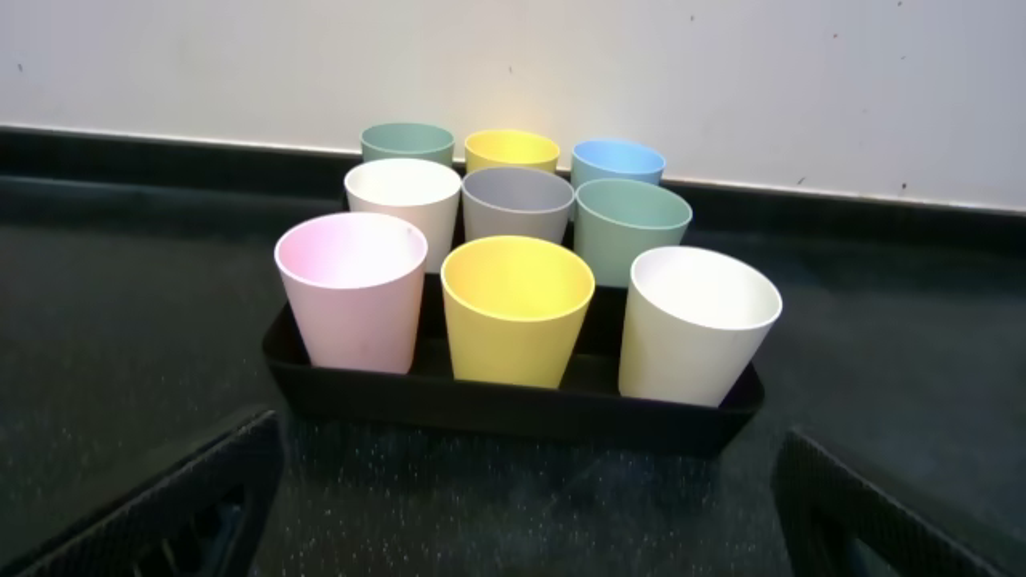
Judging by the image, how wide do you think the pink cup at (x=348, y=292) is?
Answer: 66 millimeters
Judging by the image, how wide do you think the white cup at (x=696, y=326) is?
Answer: 66 millimeters
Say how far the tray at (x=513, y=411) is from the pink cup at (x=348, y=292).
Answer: 104 millimeters
